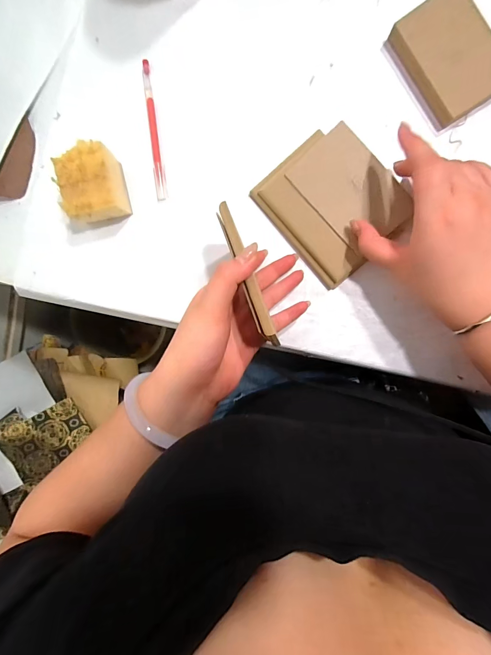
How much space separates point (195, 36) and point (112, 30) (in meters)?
0.089

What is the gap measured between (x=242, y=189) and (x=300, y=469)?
286 mm

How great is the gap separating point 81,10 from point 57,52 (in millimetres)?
49

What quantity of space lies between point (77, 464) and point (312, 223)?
12.60 inches

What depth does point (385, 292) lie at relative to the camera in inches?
13.58

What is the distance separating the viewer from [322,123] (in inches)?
13.33

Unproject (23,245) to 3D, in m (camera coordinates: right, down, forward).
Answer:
(-0.259, -0.096, 0.383)

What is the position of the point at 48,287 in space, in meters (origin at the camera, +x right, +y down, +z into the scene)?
(-0.231, -0.047, 0.385)

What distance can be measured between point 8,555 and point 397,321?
0.394 m

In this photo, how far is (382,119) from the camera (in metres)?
0.334

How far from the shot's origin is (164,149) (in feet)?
1.179

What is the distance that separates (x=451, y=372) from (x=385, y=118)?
26.9cm

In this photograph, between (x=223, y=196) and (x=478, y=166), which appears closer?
(x=478, y=166)

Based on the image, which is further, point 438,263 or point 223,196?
point 223,196

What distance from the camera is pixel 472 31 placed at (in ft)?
0.995

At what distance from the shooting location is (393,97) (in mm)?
333

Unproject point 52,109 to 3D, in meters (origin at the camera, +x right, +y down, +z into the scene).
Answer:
(-0.215, -0.242, 0.365)

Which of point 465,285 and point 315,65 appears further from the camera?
point 315,65

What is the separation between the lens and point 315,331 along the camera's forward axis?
36.0cm

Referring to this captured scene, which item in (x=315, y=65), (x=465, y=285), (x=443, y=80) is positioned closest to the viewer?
(x=465, y=285)

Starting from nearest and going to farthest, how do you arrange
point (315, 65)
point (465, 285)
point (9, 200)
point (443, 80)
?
1. point (465, 285)
2. point (443, 80)
3. point (315, 65)
4. point (9, 200)

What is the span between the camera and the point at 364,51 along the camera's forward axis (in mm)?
336

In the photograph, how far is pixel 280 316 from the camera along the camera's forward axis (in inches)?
13.14
